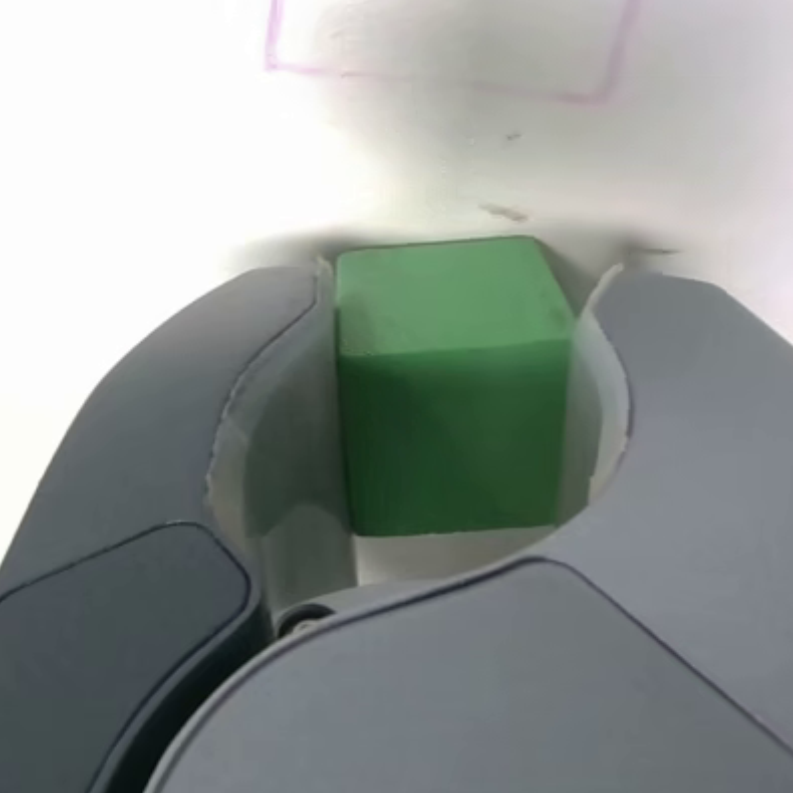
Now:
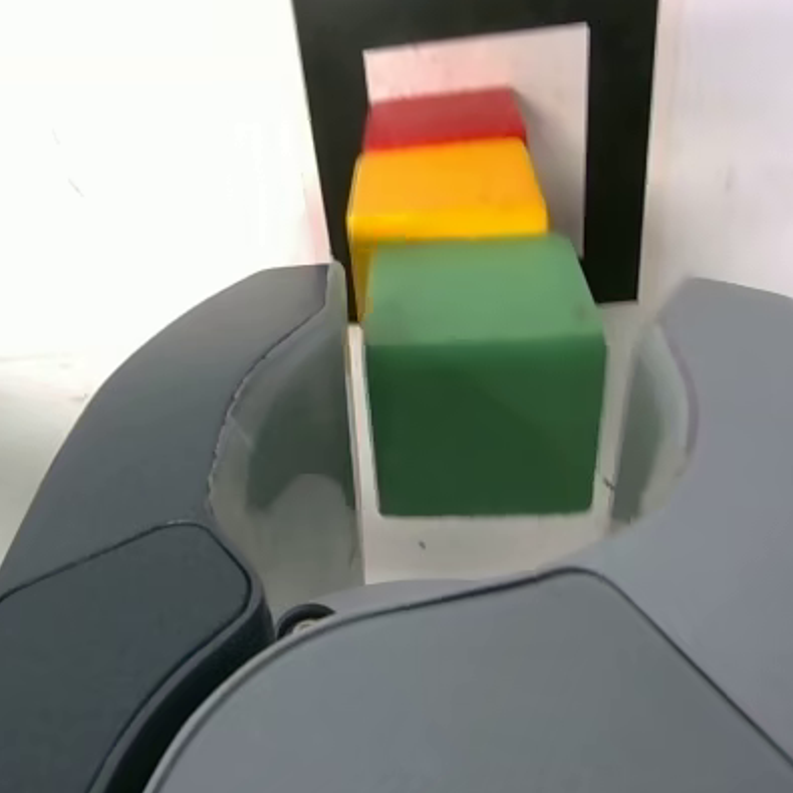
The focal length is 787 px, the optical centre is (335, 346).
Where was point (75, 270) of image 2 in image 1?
out of view
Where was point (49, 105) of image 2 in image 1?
out of view
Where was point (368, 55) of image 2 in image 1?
out of view
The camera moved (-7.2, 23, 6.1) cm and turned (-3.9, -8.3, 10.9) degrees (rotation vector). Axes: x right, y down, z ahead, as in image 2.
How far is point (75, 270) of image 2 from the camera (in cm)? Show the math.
Match in image 1: out of view, so can't triangulate
Depth: about 26.5 cm
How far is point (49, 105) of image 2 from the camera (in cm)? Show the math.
Match in image 1: out of view, so can't triangulate
Depth: about 23.4 cm
